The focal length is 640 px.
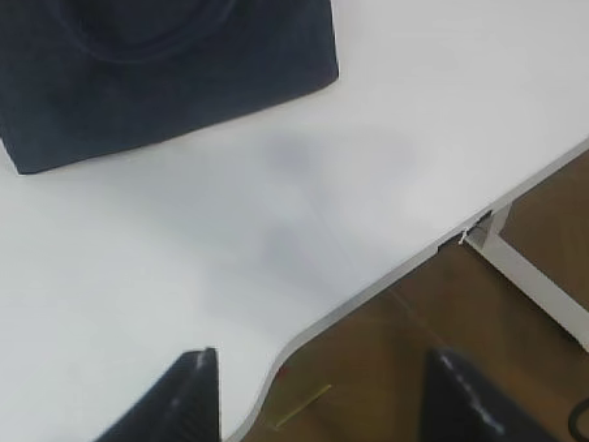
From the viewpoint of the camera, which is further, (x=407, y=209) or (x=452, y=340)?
(x=452, y=340)

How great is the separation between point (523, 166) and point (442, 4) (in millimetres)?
171

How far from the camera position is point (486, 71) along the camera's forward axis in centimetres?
44.4

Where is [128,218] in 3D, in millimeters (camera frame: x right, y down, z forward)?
(-92, -1, 358)

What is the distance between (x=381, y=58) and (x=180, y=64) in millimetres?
151

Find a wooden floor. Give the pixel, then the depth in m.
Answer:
(529, 378), 1.061 m

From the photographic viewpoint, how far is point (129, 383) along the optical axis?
30.2 cm

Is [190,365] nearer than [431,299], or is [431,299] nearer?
[190,365]

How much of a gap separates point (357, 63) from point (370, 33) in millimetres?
36

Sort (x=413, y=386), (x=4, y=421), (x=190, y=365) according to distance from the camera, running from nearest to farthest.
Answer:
(x=190, y=365) → (x=4, y=421) → (x=413, y=386)

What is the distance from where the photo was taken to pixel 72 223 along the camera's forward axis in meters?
0.354

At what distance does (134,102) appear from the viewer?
37.5 centimetres

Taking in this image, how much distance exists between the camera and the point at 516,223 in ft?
4.172

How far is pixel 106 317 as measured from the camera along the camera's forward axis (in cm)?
32.1

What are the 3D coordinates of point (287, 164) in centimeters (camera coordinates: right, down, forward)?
(-0.4, -3.4, 38.6)

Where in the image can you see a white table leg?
(542,286)

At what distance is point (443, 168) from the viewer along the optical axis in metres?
0.387

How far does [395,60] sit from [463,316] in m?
0.776

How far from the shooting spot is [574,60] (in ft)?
1.483
